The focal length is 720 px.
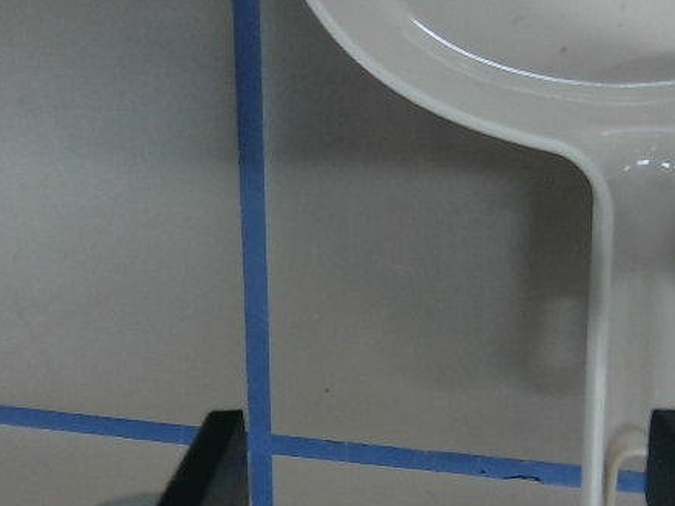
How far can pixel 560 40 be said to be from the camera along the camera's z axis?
230mm

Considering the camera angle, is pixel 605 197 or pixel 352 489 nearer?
pixel 605 197

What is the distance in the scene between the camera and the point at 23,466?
33.3cm

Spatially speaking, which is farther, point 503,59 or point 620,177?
point 503,59

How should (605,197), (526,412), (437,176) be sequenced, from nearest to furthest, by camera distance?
1. (605,197)
2. (437,176)
3. (526,412)

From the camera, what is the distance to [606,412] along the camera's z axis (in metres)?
0.197

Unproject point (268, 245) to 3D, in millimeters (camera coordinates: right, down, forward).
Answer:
(-26, -3, 277)

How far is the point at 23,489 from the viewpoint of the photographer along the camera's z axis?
337mm

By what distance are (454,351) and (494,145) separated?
8.1 centimetres

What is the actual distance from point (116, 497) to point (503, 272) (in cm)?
20.0

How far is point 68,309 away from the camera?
0.997 ft

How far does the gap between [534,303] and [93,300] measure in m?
0.176

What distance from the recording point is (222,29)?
0.256m

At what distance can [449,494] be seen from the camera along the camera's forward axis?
0.293 m

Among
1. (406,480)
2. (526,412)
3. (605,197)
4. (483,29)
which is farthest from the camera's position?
(406,480)

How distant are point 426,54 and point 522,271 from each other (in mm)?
85

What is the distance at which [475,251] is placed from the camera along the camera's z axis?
261 millimetres

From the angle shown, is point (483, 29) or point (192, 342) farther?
point (192, 342)

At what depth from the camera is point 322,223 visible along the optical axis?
0.270 metres

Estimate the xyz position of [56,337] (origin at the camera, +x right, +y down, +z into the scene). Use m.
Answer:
(-0.116, 0.035, 0.309)

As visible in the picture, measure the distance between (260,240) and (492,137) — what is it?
95 mm

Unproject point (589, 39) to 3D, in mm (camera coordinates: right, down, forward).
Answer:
(82, -70, 228)

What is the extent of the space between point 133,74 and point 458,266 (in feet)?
0.453
